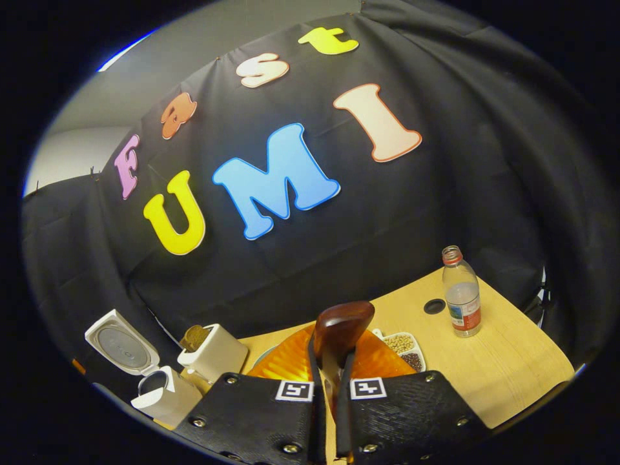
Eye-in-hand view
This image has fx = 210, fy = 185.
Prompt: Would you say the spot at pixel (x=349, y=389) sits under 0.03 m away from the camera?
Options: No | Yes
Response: No

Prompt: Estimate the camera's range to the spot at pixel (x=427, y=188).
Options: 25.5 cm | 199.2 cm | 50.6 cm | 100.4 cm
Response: 50.6 cm

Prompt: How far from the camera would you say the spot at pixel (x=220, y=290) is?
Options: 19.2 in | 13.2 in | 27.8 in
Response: 27.8 in

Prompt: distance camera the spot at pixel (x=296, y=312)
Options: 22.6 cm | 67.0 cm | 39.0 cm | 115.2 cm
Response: 67.0 cm

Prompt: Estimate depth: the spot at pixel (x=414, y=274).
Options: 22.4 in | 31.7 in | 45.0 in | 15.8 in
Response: 22.4 in

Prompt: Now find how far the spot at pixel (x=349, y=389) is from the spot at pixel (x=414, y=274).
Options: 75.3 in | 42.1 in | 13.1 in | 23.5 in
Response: 23.5 in

